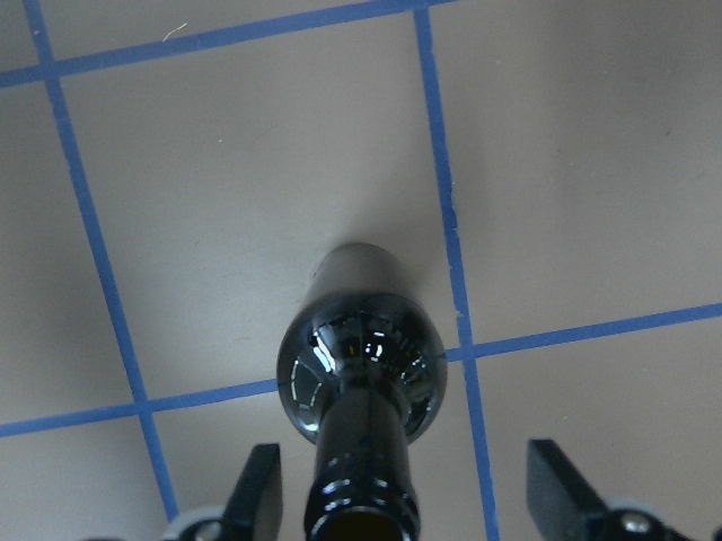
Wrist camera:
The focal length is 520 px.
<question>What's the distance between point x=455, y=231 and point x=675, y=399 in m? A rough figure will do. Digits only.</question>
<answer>0.21</answer>
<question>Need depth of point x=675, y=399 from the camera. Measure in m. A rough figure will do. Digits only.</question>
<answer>0.39</answer>
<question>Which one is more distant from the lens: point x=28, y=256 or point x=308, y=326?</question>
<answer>point x=28, y=256</answer>
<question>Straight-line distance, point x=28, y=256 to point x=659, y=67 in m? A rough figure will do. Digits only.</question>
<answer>0.44</answer>
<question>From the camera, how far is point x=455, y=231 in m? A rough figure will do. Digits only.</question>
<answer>0.36</answer>
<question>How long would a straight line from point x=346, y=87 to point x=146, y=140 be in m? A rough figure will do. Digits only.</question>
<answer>0.14</answer>
